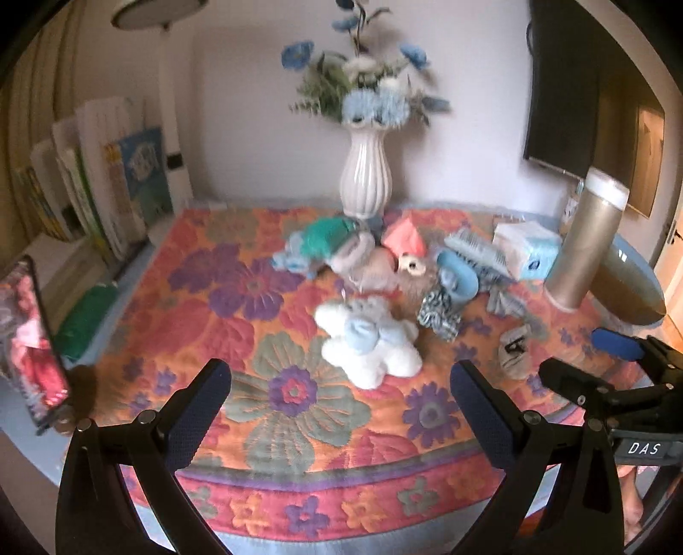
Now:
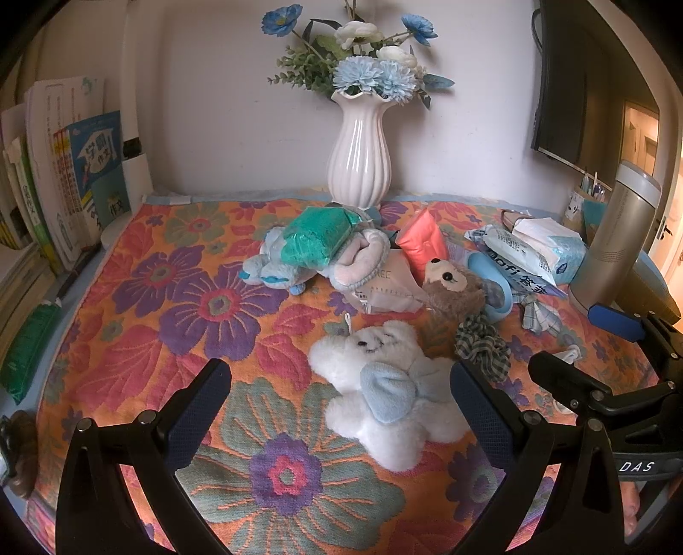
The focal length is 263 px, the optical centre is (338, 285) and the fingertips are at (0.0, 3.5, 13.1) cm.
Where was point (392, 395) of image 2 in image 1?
[362, 336]
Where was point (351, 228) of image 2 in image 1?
[347, 232]
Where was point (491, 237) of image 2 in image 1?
[455, 237]
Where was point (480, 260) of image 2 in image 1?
[450, 256]
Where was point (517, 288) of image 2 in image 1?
[483, 279]
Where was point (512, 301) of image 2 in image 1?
[478, 289]
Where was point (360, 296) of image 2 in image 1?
[354, 280]
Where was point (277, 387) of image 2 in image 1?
[293, 337]
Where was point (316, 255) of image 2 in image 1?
[322, 250]
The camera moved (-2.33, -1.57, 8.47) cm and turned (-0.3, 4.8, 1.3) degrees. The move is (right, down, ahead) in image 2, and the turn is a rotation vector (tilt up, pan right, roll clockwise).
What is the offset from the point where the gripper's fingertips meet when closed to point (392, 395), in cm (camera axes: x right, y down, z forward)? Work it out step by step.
In image 1: (362, 336)
Lens distortion: too large to triangulate
Depth ≈ 11.8 cm
Right of the camera ≈ 2.6 cm
Down from the camera ≈ 5.4 cm
Offset = (right, down, depth) - fingertips = (2.6, 5.4, 11.8) - (0.0, 3.5, 13.1) = (2.6, 1.9, -1.3) cm
Is that point where the fingertips would close? maybe
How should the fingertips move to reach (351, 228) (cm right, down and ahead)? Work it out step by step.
In image 1: (347, 232)
Lens distortion: small
Without the rotation = (347, 232) rotated by (0.3, -4.8, -1.3) degrees = (324, 231)
Disparity in x = 324 - 351 = -27 px
Pixels from centre = 324 - 338 = -14 px
Depth = (focal length × move right - pixels from centre × move ahead) / disparity = (263 × (-2.33) - (-14) × 8.47) / (-27) = (-612.79 - (-118.58)) / (-27) = -494.21 / (-27) = 18.3 cm
Right of the camera = (x - centre x) × depth / focal length = (351 - 338) × 18.3 / 263 = 0.9 cm
Down from the camera = (y - centre y) × depth / focal length = (228 - 285) × 18.3 / 263 = -4.0 cm
Offset = (right, down, depth) - fingertips = (0.9, -4.0, 18.3) - (0.0, 3.5, 13.1) = (0.9, -7.5, 5.2) cm
Is that point where the fingertips would close? no
